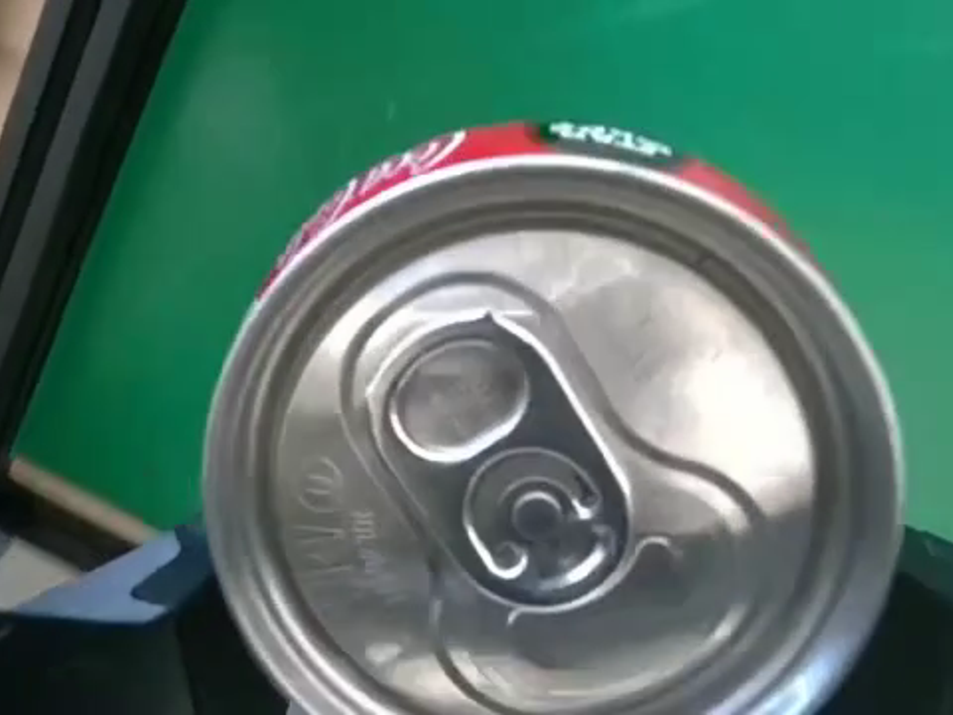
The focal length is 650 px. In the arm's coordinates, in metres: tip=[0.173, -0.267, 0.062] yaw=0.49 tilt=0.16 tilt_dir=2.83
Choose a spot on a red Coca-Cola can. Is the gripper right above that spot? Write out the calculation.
Red Coca-Cola can: pixel (550, 447)
Spot straight below the gripper: (525, 476)
Gap right in the picture ≈ 0.003 m
Gap up in the picture ≈ 0.022 m
Picture right, in the arm's axes = (cos(yaw), sin(yaw)) = (cos(0.49), sin(0.49)) = (0.882, 0.471)
Picture up, in the arm's axes = (-sin(yaw), cos(yaw)) = (-0.471, 0.882)
Move = gap right × picture right + gap up × picture up = 0.003 × (0.882, 0.471) + 0.022 × (-0.471, 0.882) = (-0.008, 0.021) m
New position = tip + move = (0.173, -0.267) + (-0.008, 0.021) = (0.165, -0.246) m
Length of the move = √((-0.008)² + 0.021²) = 0.022 m
Lined up (within 0.02 m)? 0.022 ≥ 0.02, so no
